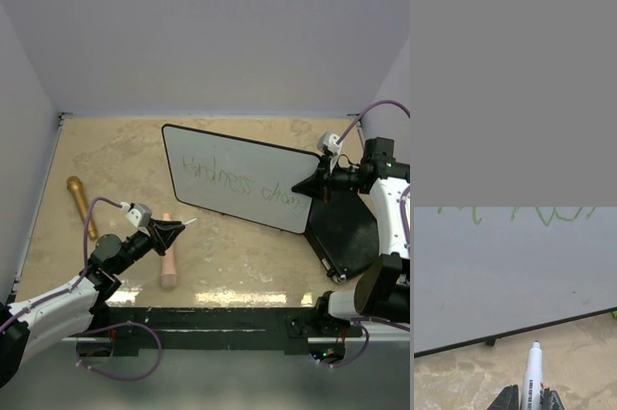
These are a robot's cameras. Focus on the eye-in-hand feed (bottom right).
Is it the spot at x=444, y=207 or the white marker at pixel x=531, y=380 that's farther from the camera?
The spot at x=444, y=207, it's more distant.
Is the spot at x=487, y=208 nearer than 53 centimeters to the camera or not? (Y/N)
Y
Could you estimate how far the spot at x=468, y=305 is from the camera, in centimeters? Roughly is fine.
31 centimeters, roughly.
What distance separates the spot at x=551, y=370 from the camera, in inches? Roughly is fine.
Roughly 14 inches from the viewpoint.
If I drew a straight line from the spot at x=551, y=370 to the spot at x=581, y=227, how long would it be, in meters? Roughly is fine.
It's about 0.15 meters.
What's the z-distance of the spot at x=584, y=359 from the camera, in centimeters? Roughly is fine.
Roughly 38 centimeters.
